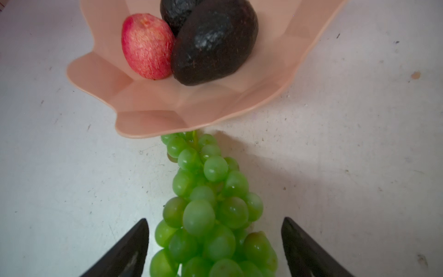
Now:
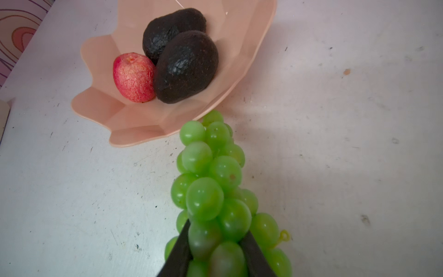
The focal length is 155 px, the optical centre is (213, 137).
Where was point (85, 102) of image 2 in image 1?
[85, 71]
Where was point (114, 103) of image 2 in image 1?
[120, 76]
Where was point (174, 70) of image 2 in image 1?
[204, 44]
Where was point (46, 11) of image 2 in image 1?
out of view
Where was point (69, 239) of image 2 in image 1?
[60, 227]
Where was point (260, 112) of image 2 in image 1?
[299, 111]
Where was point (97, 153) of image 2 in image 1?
[95, 133]
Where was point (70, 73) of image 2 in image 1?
[65, 32]
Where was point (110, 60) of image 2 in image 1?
[119, 20]
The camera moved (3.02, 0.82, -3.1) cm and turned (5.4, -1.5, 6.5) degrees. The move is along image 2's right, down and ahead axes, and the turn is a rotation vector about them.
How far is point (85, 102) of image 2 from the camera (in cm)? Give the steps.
Match in image 1: (85, 71)
Lens distortion: small
With the camera's turn undone = (85, 71) rotated by (-5.4, 1.5, -6.5) degrees = (90, 102)
Disparity in x = 90 - 85 = 5 px, too small to triangulate
Depth ~ 19.1 cm
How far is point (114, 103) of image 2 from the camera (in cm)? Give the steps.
Match in image 1: (120, 76)
Lens distortion: small
With the camera's turn undone = (120, 76) rotated by (-5.4, 1.5, -6.5) degrees = (123, 103)
Disparity in x = 123 - 114 = 9 px, too small to triangulate
Depth ~ 21.1 cm
